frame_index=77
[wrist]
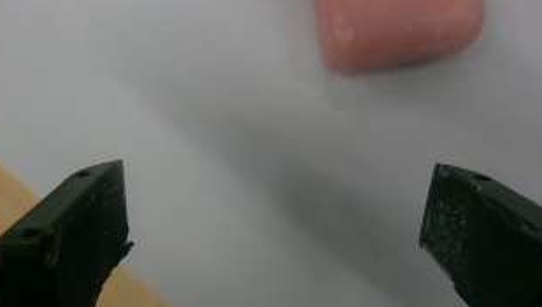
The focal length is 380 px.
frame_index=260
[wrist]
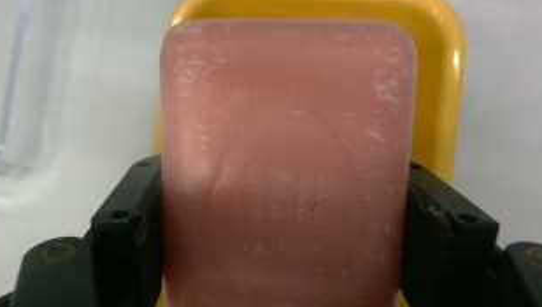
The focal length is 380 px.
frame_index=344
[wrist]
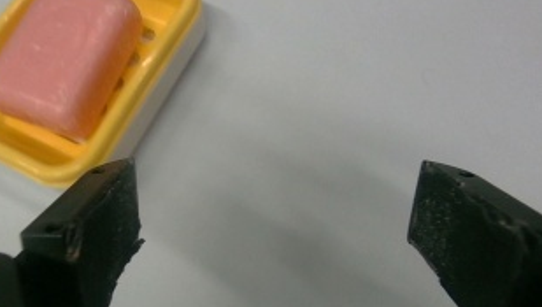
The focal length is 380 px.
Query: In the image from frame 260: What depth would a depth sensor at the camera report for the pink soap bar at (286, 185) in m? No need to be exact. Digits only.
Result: 0.07
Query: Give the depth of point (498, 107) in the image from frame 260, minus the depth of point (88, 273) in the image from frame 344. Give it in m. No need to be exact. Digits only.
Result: 0.09
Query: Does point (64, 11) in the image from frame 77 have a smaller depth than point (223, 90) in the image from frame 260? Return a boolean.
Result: false
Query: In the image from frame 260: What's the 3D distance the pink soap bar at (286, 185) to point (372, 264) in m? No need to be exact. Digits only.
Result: 0.02
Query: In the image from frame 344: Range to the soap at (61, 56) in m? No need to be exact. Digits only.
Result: 0.17
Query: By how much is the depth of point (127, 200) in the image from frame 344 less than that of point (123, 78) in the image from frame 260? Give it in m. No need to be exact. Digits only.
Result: 0.07
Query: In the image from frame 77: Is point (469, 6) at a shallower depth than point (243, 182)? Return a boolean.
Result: true
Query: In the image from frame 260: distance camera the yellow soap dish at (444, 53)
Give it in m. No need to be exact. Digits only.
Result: 0.12
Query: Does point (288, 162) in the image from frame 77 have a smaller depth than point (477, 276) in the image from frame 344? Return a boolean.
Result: false
